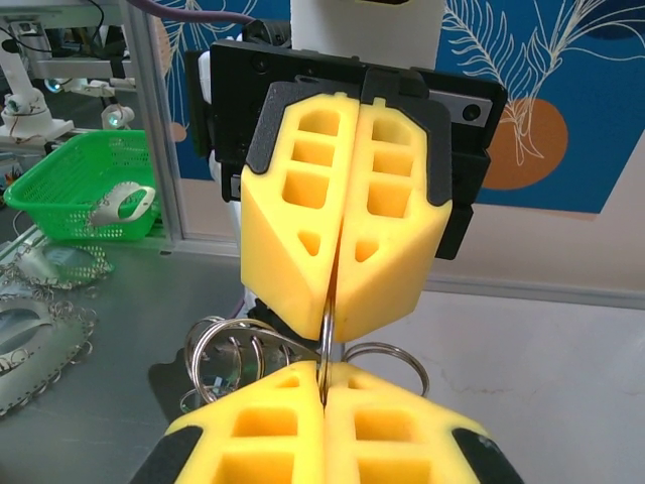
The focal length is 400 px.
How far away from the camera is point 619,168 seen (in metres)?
0.658

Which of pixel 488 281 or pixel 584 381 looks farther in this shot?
pixel 488 281

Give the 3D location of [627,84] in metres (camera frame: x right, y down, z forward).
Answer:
(0.455, -0.234, 0.581)

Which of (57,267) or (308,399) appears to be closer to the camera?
(308,399)

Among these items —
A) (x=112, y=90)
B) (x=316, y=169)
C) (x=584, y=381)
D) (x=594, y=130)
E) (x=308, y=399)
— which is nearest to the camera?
(x=308, y=399)

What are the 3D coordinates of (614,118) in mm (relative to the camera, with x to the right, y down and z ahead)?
(458, -193, 611)

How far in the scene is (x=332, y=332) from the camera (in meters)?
0.078

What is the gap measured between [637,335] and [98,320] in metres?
0.860

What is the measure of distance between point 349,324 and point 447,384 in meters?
0.525

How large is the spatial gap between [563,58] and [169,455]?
2.300 feet

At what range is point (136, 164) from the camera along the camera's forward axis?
997 millimetres

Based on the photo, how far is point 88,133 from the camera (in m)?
0.943

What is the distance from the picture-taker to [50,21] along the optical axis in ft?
2.131

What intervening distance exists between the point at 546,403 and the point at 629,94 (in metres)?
0.472

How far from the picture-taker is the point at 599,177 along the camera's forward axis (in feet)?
2.197

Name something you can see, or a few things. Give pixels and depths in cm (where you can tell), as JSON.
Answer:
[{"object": "thin metal strip", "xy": [327, 333], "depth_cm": 7.8}, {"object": "keyring", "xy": [227, 353]}]

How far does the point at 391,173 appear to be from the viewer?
10.2 centimetres

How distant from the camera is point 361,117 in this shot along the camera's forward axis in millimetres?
107
